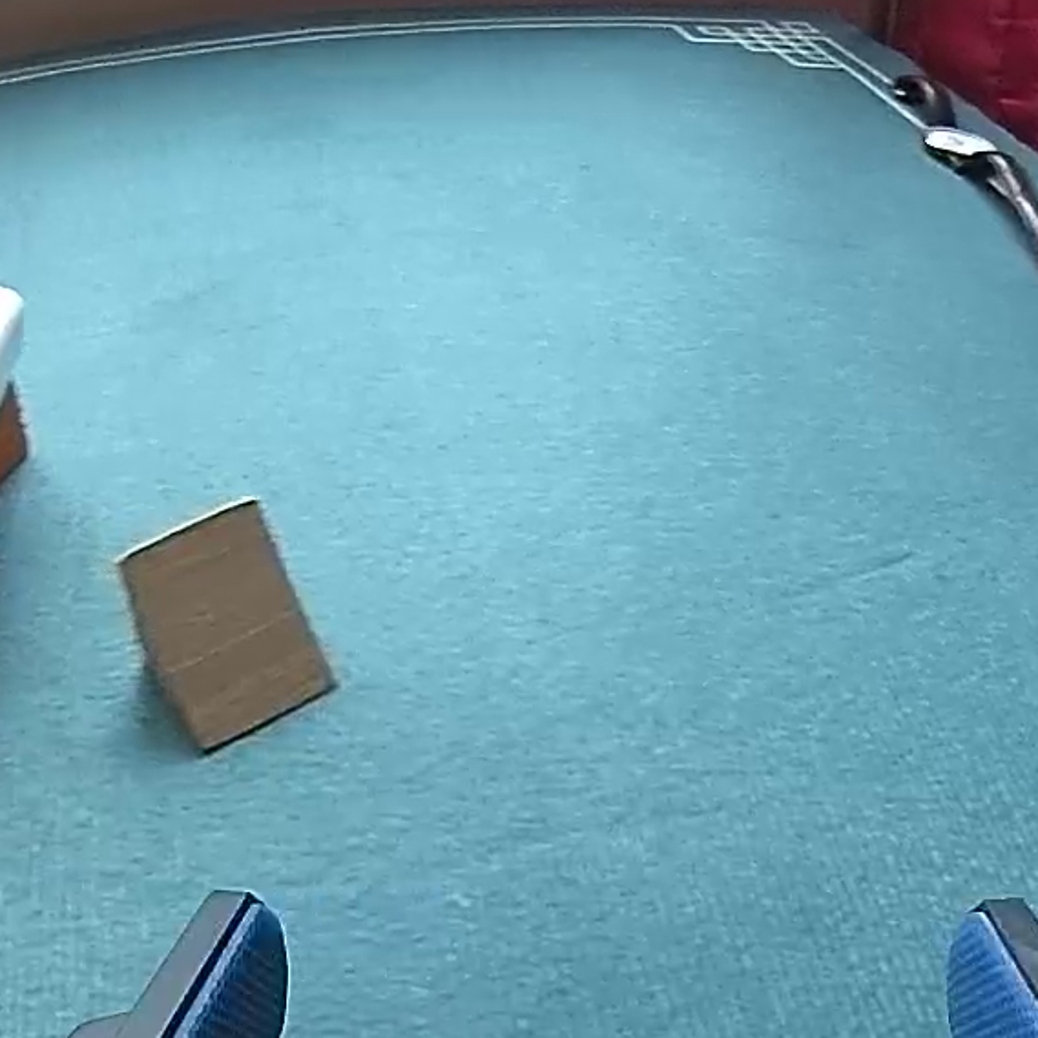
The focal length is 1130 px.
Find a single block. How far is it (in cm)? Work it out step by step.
Position in the image: (227, 626)
Edge pixels: (179, 526), (263, 726)
Span in pixels = sqrt((263 - 179)^2 + (726 - 526)^2) = 217 px
Actual span ≈ 4.0 cm
Distance = focal length * actual span / span in pixels = 1130 * 4.0 / 217 = 20.8 cm
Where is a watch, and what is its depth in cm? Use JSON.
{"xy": [993, 188], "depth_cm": 40.7}
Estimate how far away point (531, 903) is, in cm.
18.1
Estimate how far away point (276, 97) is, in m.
0.41
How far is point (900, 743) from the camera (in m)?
0.21
